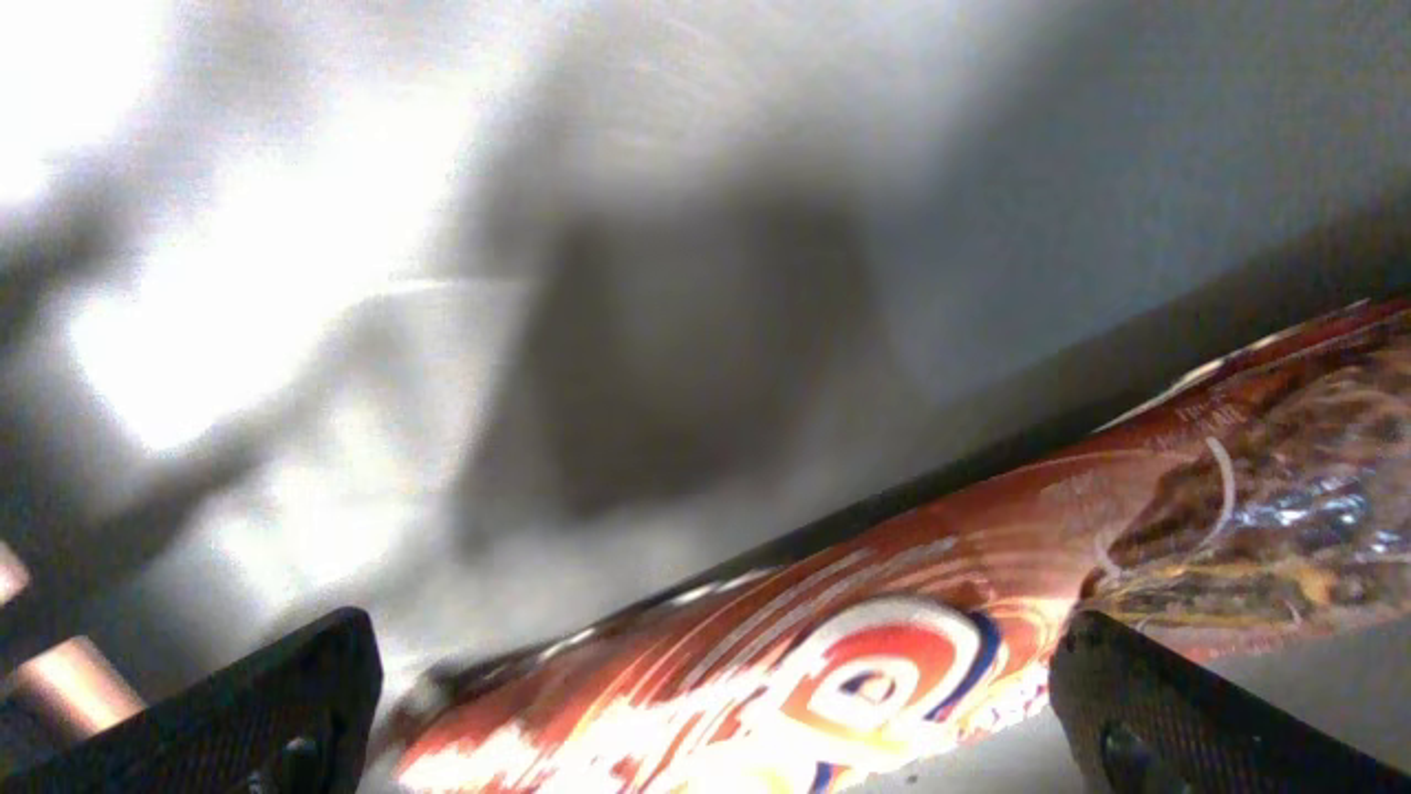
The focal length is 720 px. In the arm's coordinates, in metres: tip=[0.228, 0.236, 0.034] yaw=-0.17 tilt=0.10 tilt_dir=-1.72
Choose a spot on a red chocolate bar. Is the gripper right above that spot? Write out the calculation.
Red chocolate bar: pixel (810, 671)
Spot straight below the gripper: (703, 545)
Gap right in the image ≈ 0.017 m
Gap up in the image ≈ -0.013 m
Image right, in the arm's axes = (cos(yaw), sin(yaw)) = (cos(-0.17), sin(-0.17)) = (0.986, -0.169)
Image up, in the arm's axes = (-sin(yaw), cos(yaw)) = (0.169, 0.986)
Move = gap right × image right + gap up × image up = 0.017 × (0.986, -0.169) + (-0.013) × (0.169, 0.986) = (0.015, -0.016) m
Target = tip + move = (0.228, 0.236) + (0.015, -0.016) = (0.243, 0.220) m
Length of the move = √(0.015² + (-0.016)²) = 0.022 m
Lined up (within 0.02 m)? 0.022 ≥ 0.02, so no
